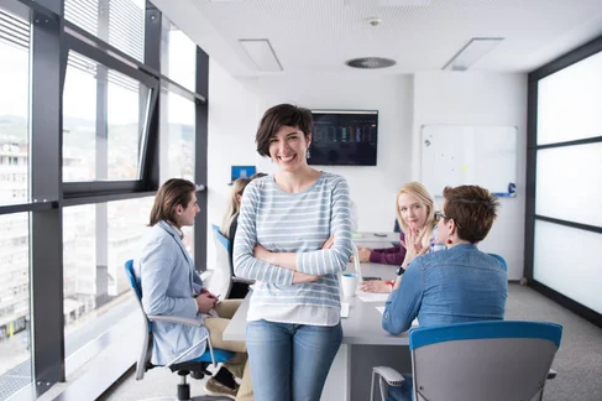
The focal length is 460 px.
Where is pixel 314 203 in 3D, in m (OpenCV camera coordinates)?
(0.04, 0.01, 1.56)

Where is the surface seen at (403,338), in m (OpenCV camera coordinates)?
(0.38, 0.52, 1.77)

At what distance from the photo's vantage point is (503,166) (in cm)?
587

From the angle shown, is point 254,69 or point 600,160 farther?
point 254,69

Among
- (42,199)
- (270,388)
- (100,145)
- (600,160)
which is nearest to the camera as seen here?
(270,388)

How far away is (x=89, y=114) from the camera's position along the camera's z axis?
350cm

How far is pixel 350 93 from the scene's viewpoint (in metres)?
6.05

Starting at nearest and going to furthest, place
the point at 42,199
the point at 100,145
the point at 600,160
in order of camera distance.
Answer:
the point at 42,199 → the point at 100,145 → the point at 600,160

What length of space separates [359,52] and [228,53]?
55.4 inches

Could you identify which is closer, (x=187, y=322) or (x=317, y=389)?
(x=317, y=389)

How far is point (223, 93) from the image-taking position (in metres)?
6.13

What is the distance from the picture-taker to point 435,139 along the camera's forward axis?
585 centimetres

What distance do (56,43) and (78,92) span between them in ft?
2.51

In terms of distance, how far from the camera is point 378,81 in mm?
6041

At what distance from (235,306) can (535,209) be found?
429cm

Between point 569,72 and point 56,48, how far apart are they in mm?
4860

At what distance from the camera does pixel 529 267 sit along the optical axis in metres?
5.82

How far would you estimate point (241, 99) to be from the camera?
20.1ft

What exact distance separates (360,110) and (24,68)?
416cm

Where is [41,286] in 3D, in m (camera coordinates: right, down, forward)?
(-1.54, 0.51, 2.73)

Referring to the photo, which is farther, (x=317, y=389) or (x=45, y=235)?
(x=45, y=235)

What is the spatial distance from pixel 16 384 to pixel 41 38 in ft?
6.59

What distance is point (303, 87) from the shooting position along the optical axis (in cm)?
606
